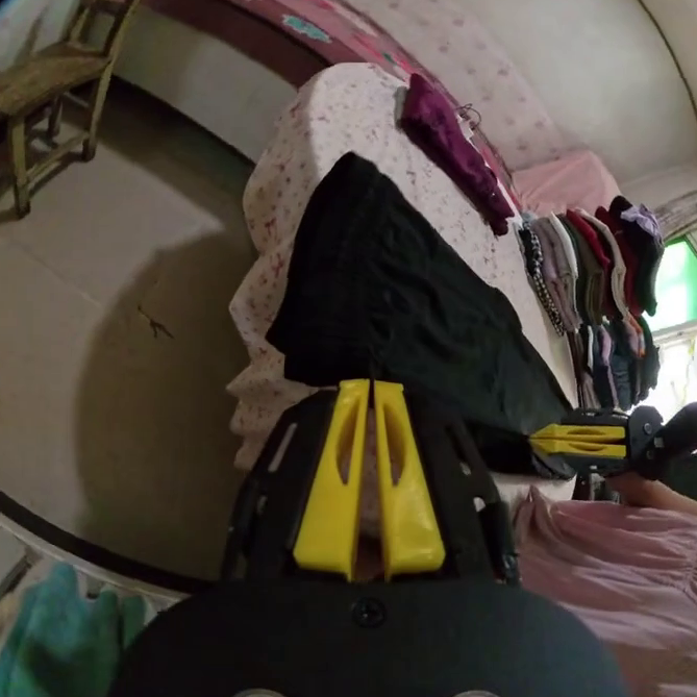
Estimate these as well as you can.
For this photo, is the spot at pixel <593, 359> or the spot at pixel <546, 245> closer to the camera?
The spot at pixel <546, 245>.
the depth at the spot at pixel <589, 302>? (in mm) A rough figure will do.
974 millimeters.
Which one is less deep in the scene, the spot at pixel <349, 139> or the spot at pixel <418, 129>?
The spot at pixel <349, 139>.
The spot at pixel <521, 306> — depth? (in mm) A rough figure will do.
819 millimeters.
How far from the camera would you say the spot at pixel <556, 308> is? (in mm) A rough figure will do.
1067 millimeters.
Checking: how far is the spot at pixel <556, 308> from the spot at pixel <593, 359>? (in mm) A rough figure will do.
505 millimeters.
